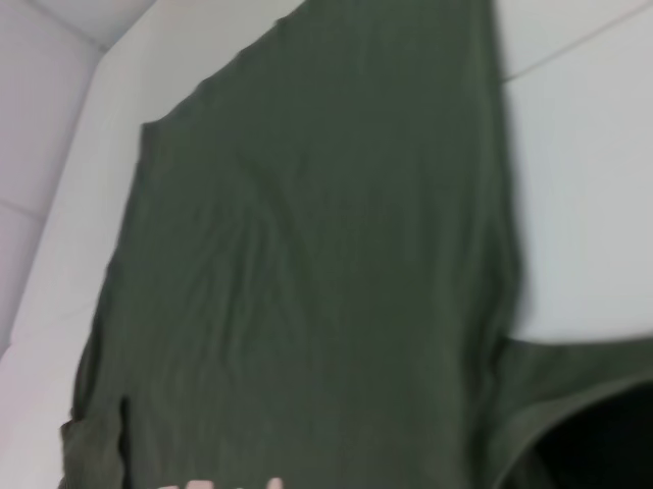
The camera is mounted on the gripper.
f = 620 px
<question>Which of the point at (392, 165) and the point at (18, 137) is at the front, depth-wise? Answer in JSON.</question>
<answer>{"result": "point at (392, 165)"}</answer>
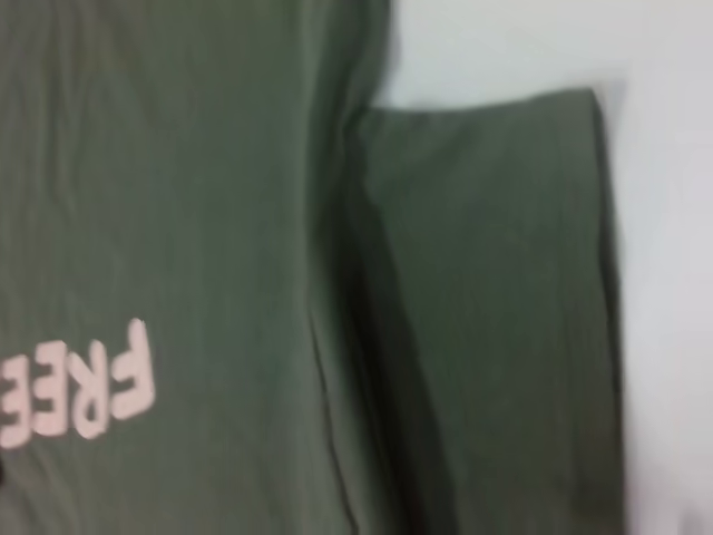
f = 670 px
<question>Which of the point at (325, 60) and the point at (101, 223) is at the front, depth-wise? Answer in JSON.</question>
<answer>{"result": "point at (325, 60)"}</answer>
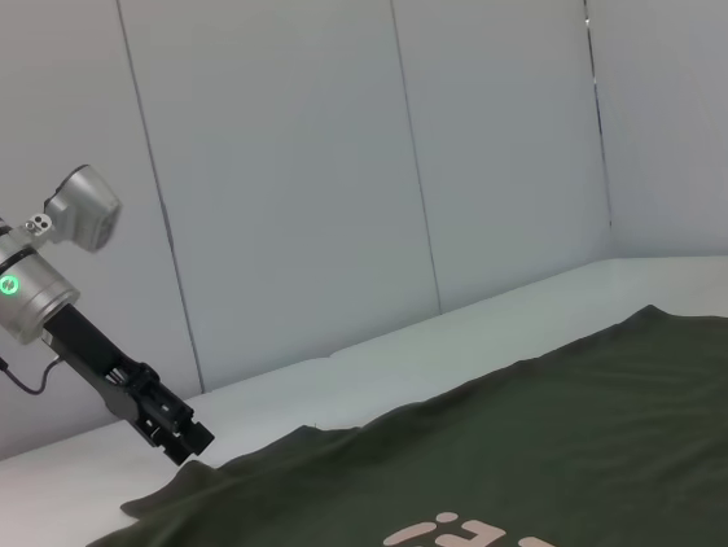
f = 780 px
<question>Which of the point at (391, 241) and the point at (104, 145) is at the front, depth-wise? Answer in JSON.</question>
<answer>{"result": "point at (104, 145)"}</answer>
